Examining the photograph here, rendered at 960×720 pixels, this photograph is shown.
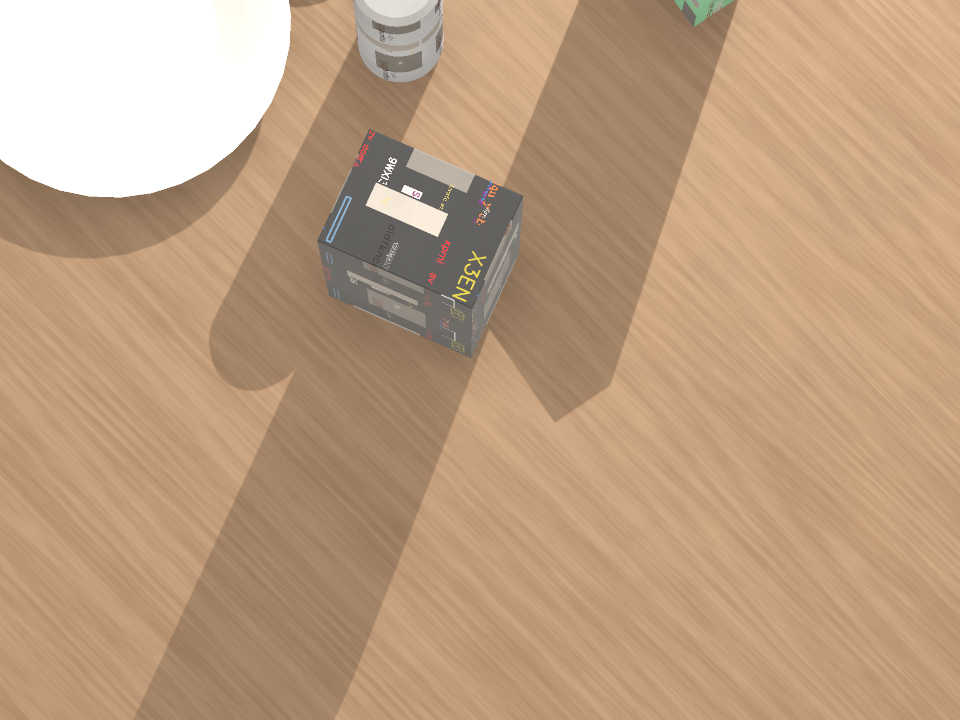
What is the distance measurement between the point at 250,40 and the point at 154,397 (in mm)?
229

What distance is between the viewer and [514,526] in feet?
6.247

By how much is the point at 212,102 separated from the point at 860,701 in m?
0.540

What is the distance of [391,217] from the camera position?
1771mm

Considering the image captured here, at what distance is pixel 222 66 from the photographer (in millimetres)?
1946

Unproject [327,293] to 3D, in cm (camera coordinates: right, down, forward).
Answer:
(-9.4, -4.1, 192.8)

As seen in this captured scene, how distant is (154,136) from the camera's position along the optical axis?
76.28 inches

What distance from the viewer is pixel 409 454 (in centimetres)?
191.1

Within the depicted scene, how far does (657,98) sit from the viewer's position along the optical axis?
6.400 ft

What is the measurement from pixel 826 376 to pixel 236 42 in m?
0.419

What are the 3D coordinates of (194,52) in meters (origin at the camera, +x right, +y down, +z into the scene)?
(-0.177, -0.191, 1.950)

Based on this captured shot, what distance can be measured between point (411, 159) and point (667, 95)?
0.239 m

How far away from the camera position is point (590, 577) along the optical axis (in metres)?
1.899

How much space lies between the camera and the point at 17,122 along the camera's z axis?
1933mm
